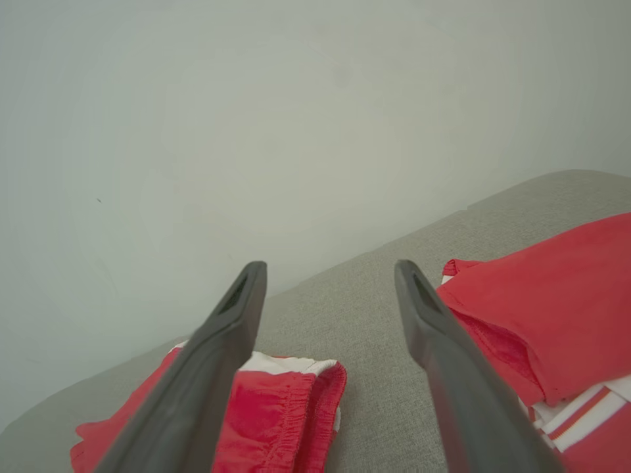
The vector from the surface at (96, 378) to the surface at (564, 425) has a length of 60.4cm.
The vector from the surface at (388, 81) to the surface at (45, 39) has a length of 53.4cm.
The vector from the surface at (70, 299) to the surface at (564, 438) has a length of 80.9cm.
The surface at (564, 438) sits 15.7cm from the camera.
When the surface at (45, 39) and the surface at (564, 425) are compared by camera distance, the farther is the surface at (45, 39).
Judging by eye, the surface at (382, 254) is 43.6cm from the camera.
